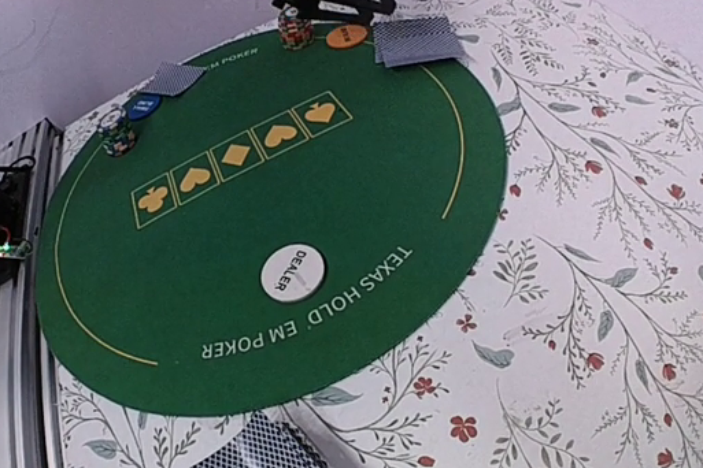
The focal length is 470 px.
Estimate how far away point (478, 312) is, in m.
0.29
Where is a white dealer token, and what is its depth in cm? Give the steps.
Position in the image: (292, 274)
Edges: (270, 295), (316, 250)
Size in the image = √((316 - 270)² + (295 - 250)²) = 64 px
Physical size ≈ 4.7 cm
Distance = focal length · physical size / size in the image = 470 · 4.7 / 64 = 34.5 cm
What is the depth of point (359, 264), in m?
0.33
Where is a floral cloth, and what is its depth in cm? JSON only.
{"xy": [581, 360], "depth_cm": 25.2}
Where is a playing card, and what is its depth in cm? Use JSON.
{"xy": [174, 80], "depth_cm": 53.9}
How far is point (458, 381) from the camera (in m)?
0.27
